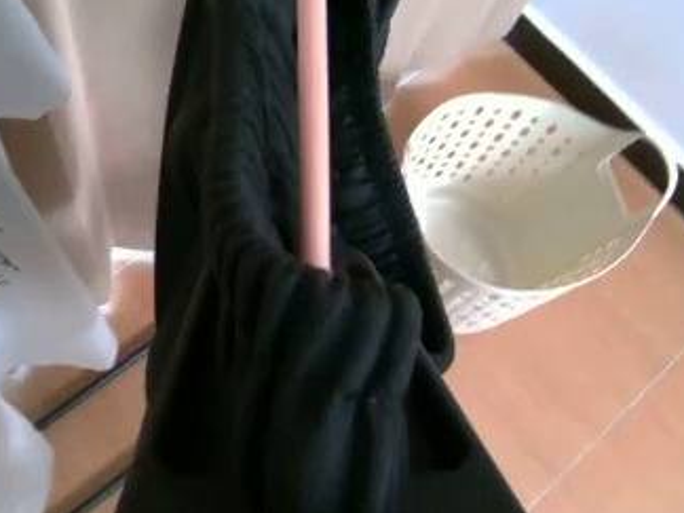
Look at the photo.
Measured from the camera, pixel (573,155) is 1.35 meters away.
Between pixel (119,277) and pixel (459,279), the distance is 0.62 meters.
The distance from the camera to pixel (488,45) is 1.80 meters.
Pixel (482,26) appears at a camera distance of 1.66 meters.
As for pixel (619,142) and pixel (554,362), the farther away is pixel (554,362).
